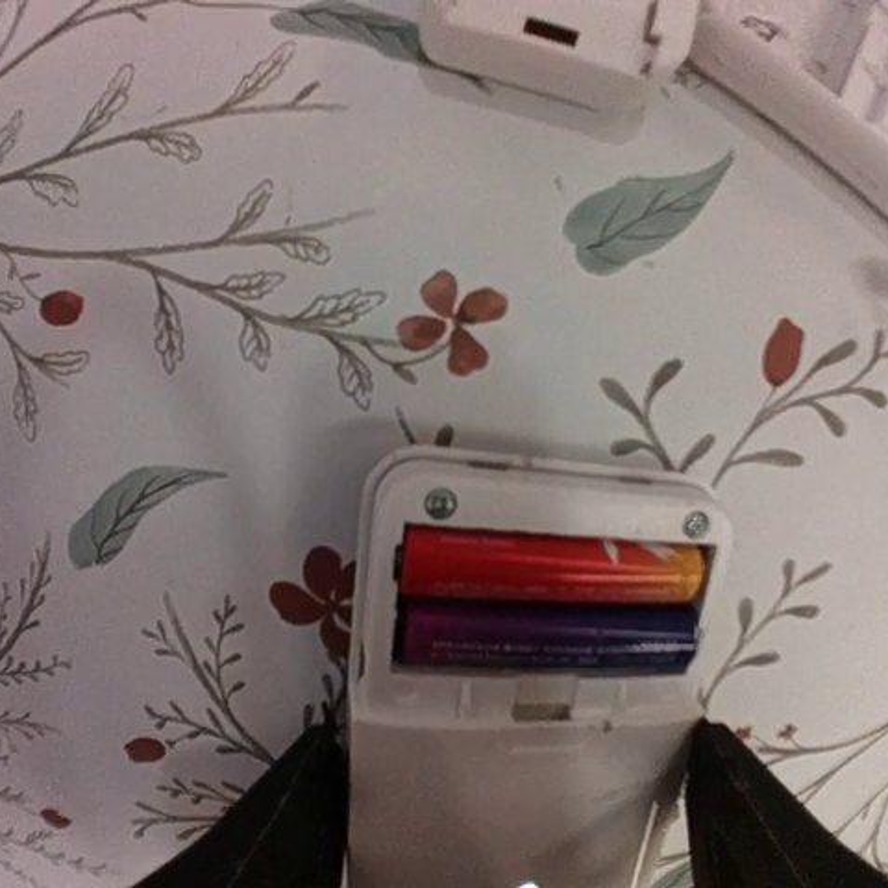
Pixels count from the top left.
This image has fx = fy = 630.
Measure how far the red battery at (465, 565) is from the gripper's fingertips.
roughly 3.9 centimeters
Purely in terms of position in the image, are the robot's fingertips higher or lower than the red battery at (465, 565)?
lower
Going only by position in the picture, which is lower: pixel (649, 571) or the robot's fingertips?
the robot's fingertips
